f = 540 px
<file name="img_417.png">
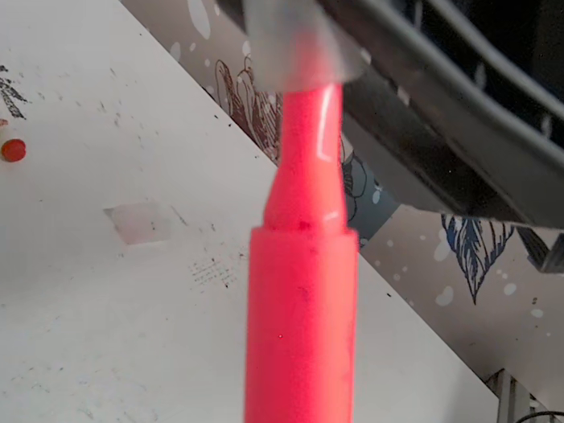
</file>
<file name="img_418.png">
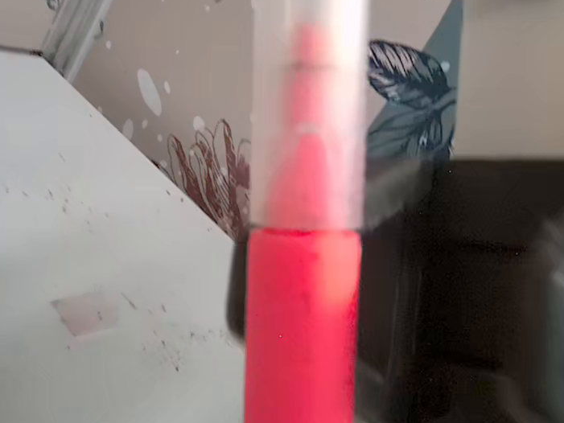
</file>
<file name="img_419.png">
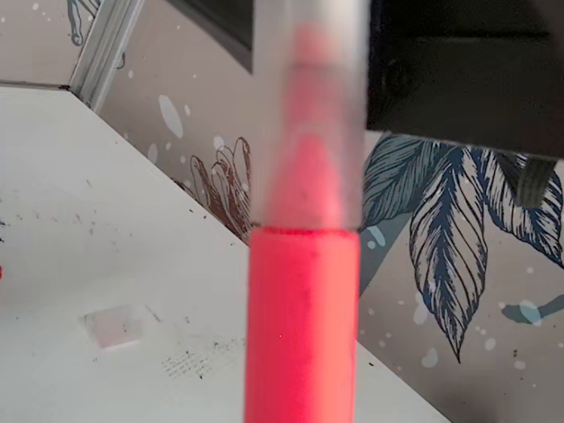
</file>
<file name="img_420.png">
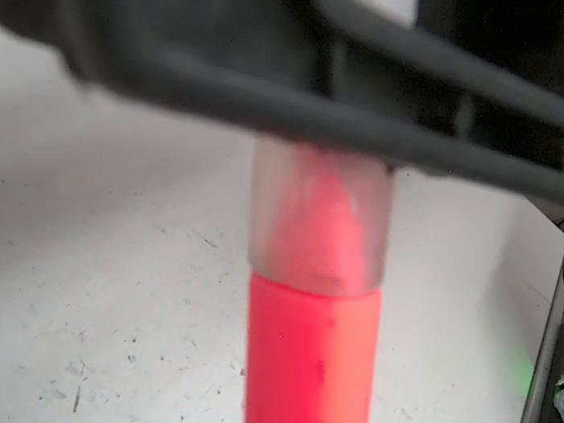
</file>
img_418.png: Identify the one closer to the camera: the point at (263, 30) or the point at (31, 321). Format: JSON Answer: {"estimate": "point at (263, 30)"}
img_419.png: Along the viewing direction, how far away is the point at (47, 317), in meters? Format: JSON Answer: {"estimate_m": 0.418}
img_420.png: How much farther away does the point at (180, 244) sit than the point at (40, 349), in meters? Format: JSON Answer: {"estimate_m": 0.076}
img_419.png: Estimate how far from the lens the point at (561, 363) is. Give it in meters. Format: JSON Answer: {"estimate_m": 0.617}
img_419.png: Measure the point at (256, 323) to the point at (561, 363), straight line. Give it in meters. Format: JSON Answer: {"estimate_m": 0.653}
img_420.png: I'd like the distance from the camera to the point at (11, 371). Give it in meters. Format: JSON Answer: {"estimate_m": 0.240}
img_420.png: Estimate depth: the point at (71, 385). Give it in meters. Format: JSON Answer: {"estimate_m": 0.249}
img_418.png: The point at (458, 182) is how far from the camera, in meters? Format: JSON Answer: {"estimate_m": 0.138}
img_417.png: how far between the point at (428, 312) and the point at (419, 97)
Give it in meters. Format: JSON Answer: {"estimate_m": 0.642}
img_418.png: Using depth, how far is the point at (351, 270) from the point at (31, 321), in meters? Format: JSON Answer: {"estimate_m": 0.369}
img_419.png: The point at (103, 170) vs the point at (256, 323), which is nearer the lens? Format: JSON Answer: {"estimate": "point at (256, 323)"}
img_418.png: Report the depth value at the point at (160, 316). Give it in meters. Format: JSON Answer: {"estimate_m": 0.474}
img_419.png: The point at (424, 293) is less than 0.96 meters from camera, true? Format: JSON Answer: {"estimate": true}
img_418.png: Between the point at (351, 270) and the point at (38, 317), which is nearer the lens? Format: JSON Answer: {"estimate": "point at (351, 270)"}
